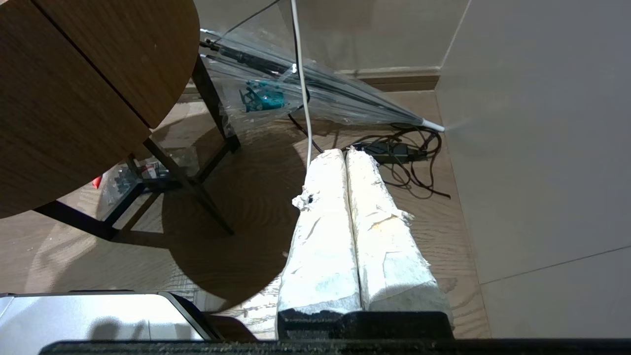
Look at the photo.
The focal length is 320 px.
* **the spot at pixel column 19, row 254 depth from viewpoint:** 28.4in
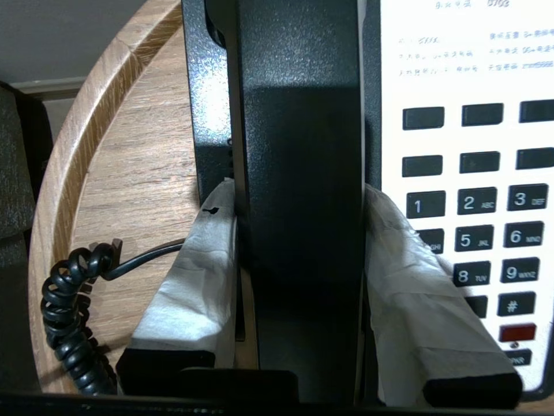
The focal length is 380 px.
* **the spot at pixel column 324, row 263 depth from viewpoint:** 4.6in
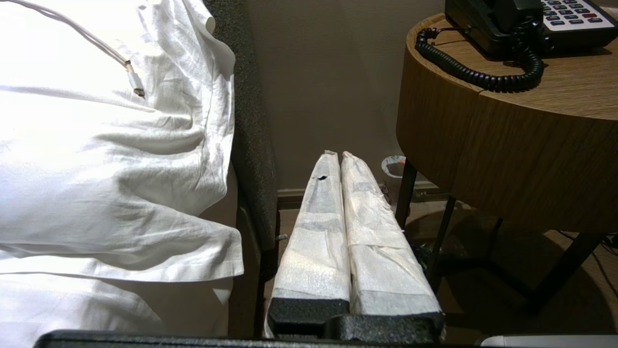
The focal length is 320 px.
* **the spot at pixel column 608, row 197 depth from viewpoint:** 13.7in
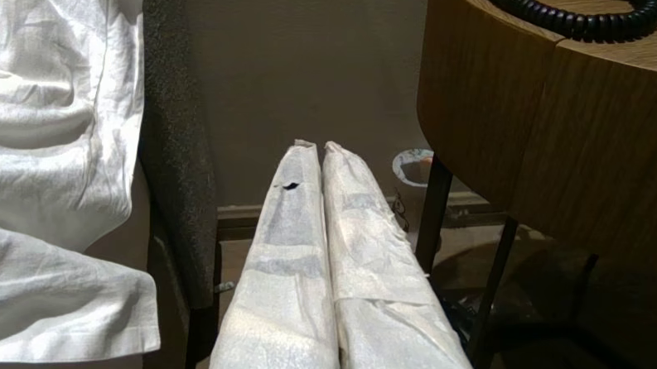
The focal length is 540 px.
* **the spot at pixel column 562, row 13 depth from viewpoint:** 15.0in
